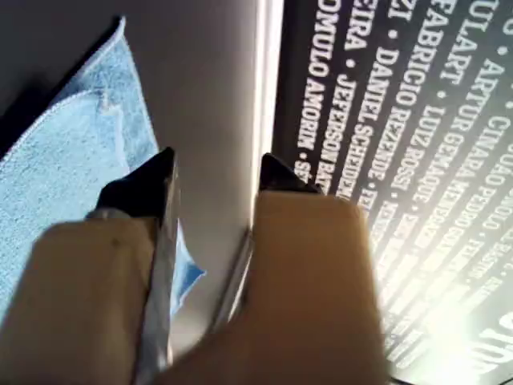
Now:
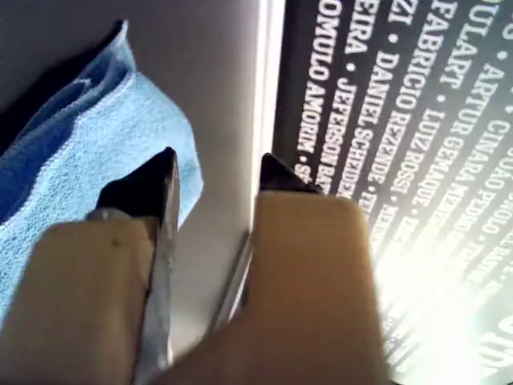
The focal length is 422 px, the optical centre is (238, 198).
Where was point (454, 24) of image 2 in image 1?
[453, 19]
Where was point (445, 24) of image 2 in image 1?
[445, 20]
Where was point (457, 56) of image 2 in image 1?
[457, 52]
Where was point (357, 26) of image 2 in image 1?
[357, 22]
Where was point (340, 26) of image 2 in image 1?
[339, 22]
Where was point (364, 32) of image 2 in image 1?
[363, 28]
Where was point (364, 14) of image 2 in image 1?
[363, 10]
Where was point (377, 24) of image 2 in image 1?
[376, 20]
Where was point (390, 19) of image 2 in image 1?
[390, 15]
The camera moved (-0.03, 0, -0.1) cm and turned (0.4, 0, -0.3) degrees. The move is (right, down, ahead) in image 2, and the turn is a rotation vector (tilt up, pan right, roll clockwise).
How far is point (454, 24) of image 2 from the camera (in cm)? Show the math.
Same point in image 1: (453, 19)
Lens distortion: small
Corrected for the turn = (453, 19) rotated by (-0.4, 0, 0.3) degrees = (453, 24)
Shift in x = 453 - 454 = -1 px, too small to triangulate
Depth by eye ~ 49.8 cm
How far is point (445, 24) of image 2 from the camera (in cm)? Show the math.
Same point in image 1: (445, 20)
Lens distortion: small
Corrected for the turn = (445, 20) rotated by (-0.4, 0, 0.3) degrees = (445, 25)
Shift in y = 25 - 24 = 1 px, too small to triangulate
Depth by eye ~ 50.1 cm
